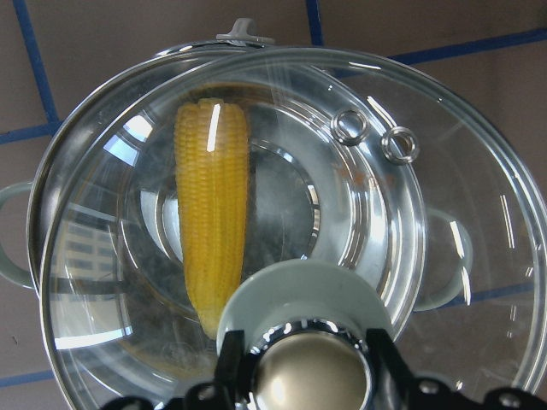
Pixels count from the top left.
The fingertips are 21.8 centimetres off the work surface.
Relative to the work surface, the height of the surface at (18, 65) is 0.0 centimetres.
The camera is 35.9 centimetres above the work surface.
